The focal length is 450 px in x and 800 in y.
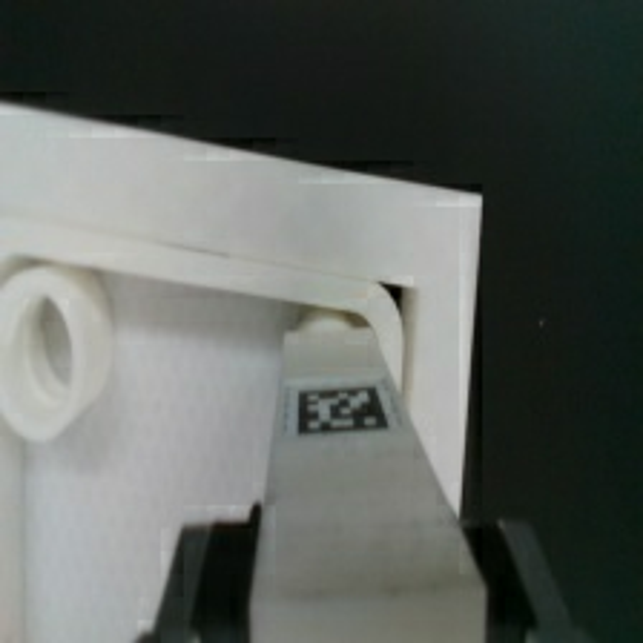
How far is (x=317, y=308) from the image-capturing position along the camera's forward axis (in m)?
0.168

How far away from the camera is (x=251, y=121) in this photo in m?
0.180

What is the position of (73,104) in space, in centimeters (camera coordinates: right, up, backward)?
(-9.8, 4.6, -17.7)

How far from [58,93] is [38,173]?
34 mm

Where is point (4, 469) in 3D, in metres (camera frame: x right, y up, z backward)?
(-0.126, -0.034, -0.177)

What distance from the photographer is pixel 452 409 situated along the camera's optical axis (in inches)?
6.36

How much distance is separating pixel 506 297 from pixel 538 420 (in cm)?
3.3

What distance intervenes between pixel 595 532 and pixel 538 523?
0.026 m

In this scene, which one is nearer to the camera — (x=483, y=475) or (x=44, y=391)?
(x=44, y=391)

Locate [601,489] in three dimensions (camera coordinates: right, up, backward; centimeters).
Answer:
(11.9, -4.2, -19.6)

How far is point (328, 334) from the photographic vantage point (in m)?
0.161

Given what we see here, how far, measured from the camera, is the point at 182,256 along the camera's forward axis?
0.504 ft

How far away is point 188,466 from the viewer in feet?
0.611

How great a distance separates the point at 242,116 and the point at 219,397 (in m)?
0.064

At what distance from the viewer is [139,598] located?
0.190m

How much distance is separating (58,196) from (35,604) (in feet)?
0.335

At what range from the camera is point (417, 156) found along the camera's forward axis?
183 mm

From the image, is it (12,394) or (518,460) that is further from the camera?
(518,460)

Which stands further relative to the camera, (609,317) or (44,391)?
(609,317)

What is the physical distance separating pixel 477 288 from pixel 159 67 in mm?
137

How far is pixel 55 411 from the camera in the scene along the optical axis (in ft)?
0.533
